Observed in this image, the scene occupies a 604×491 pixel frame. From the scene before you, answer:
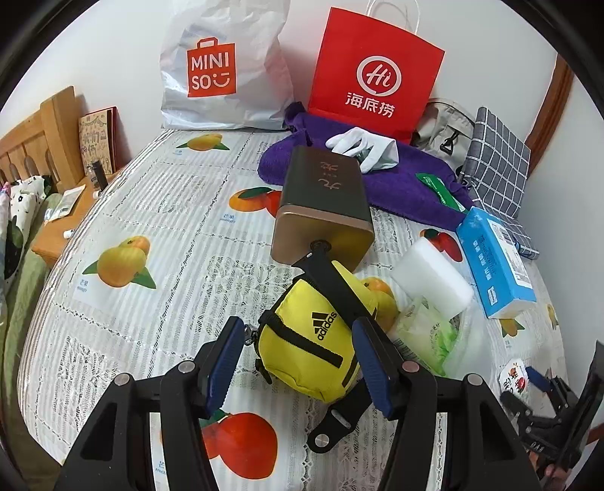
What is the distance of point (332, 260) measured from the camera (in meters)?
0.20

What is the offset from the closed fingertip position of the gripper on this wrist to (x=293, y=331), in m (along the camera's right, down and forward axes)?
(-0.003, 0.012, 0.024)

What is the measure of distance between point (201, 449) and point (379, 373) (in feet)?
0.21

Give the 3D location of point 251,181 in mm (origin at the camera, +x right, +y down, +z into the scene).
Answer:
(-59, -103, 278)

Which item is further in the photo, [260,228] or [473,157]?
[473,157]

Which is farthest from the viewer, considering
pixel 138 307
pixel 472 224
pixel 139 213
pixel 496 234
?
pixel 472 224

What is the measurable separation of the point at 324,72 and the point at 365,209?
320mm

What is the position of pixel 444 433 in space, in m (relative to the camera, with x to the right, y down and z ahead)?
(0.134, 0.156, 0.136)

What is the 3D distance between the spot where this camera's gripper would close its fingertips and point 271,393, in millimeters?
63

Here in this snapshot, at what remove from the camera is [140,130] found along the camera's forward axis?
0.47 m

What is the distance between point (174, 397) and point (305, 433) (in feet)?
0.38

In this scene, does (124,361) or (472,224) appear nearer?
(124,361)

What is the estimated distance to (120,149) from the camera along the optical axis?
0.51m

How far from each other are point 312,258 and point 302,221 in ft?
0.10

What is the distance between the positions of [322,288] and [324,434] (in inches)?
4.34

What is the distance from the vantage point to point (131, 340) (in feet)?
0.46

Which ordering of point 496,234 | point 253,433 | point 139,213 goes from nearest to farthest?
point 253,433 < point 139,213 < point 496,234

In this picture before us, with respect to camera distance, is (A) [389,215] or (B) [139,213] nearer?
(B) [139,213]

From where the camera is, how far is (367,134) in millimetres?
322

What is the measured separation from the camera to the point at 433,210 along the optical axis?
0.927 feet

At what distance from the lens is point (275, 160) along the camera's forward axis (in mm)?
260

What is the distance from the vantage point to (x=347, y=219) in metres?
0.17

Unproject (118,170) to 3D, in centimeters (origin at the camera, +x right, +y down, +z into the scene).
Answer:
(-56.2, -28.9, 52.2)

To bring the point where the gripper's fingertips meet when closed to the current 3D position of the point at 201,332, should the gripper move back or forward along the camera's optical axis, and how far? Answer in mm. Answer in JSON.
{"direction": "forward", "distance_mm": 31}

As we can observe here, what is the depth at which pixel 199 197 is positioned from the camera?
24.7cm

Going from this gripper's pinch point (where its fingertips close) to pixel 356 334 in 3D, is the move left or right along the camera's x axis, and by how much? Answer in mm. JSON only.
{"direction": "right", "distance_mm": 28}

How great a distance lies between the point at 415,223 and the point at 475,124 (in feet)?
1.04
